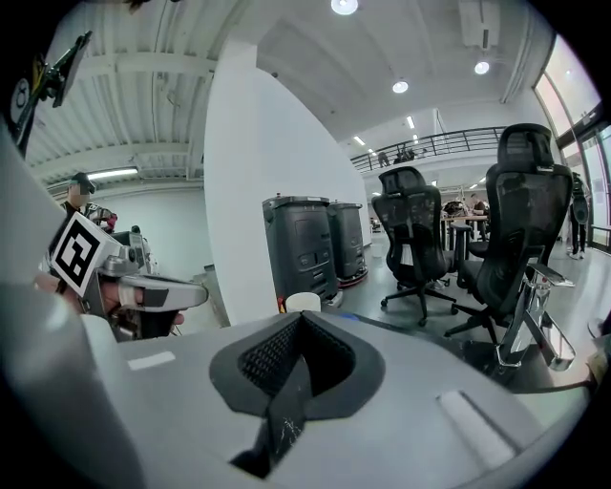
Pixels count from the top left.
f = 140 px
Q1. I'd like the distance from the camera to the spot at pixel 389,250. Measure in centimetres. Digits only.
A1. 113

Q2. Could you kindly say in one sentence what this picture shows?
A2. The picture shows a fisheye view past a grey gripper into a bright, open workspace with black office chairs, dark bin-like units and a few people.

Q3. Who is nearer to the camera, the spot at pixel 174,220 or the spot at pixel 321,223?
A3. spot at pixel 321,223

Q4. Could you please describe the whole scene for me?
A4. This is a wide, fisheye view of a bright indoor workspace with white walls, a high ceiling and a railed upper level. Two black office chairs stand on the right, two dark bin-like units are near the white wall in the middle, and a person in a dark cap is on the left beside a device with a black-and-white square marker. A grey gripper with a dark textured tip fills the foreground.

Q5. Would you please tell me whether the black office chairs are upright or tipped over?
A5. The black office chairs are upright.

Q6. The point @ 304,302 vs the spot at pixel 387,189: is the first one nearer the camera?
A6. Yes

